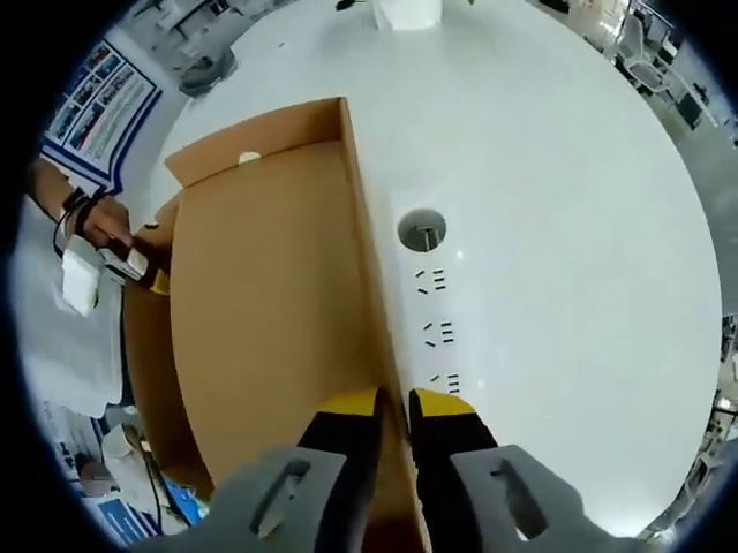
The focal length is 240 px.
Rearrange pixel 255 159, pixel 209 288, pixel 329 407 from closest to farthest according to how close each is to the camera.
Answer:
pixel 329 407 < pixel 209 288 < pixel 255 159

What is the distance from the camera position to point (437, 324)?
18.7cm

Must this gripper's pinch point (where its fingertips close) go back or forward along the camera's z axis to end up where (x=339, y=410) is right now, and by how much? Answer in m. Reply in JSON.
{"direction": "back", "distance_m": 0.040}

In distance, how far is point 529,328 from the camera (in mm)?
174

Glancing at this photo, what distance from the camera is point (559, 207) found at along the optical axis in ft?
0.596

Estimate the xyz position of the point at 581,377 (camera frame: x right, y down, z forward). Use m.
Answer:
(0.182, 0.087, 0.156)

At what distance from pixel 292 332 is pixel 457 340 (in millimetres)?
122

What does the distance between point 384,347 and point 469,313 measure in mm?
96

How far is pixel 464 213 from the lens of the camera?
19.7 centimetres

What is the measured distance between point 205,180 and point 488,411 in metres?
0.329

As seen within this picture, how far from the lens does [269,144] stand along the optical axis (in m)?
0.165

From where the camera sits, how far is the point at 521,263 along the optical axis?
183mm

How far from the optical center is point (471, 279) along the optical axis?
0.617 feet

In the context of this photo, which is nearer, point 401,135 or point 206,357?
point 206,357

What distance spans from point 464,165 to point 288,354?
0.707 feet

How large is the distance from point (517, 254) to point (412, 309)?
0.333ft

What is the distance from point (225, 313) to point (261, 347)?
3.8cm

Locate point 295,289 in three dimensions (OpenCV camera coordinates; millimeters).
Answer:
(-57, 5, 149)

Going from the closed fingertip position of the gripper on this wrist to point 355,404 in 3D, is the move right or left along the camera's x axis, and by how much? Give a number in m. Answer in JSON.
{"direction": "left", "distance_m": 0.023}

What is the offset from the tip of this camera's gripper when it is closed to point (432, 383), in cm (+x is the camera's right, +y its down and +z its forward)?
(2.8, 2.4, 5.2)

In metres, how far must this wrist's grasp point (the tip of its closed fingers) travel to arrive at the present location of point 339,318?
0.053

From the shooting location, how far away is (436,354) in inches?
7.21

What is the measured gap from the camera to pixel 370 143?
221 millimetres

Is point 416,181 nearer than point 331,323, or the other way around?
point 331,323

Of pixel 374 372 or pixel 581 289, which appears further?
pixel 581 289

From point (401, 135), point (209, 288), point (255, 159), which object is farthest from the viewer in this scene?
point (401, 135)

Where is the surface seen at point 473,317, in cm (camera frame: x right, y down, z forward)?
(7.1, 2.8, 18.4)
